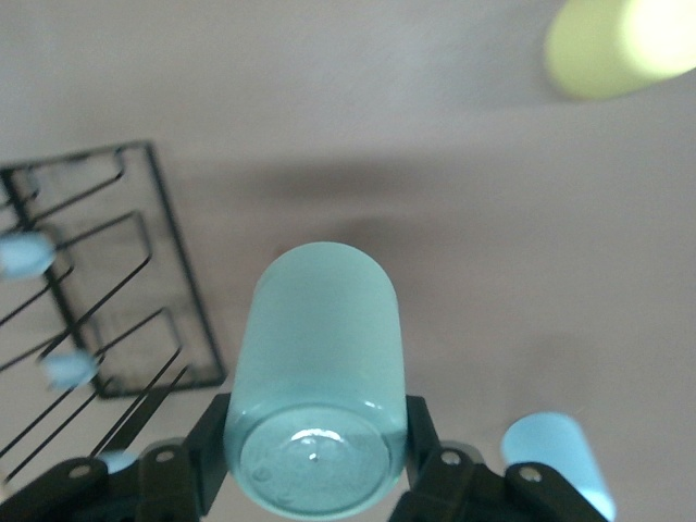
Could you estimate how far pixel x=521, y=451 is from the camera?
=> 37.5 cm.
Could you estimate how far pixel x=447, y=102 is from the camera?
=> 31.2 cm.
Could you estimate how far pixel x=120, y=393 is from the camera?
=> 41.5 cm.
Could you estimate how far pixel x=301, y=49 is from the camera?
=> 30.6 cm.
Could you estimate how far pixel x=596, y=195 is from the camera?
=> 32.8 cm.
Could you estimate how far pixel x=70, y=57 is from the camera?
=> 31.6 cm.
